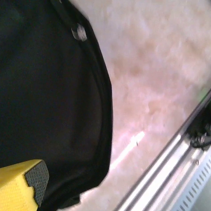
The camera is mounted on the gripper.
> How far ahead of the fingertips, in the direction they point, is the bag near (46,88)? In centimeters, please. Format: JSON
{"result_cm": 15.8}
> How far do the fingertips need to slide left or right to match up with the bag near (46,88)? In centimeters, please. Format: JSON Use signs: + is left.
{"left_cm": 12.1}
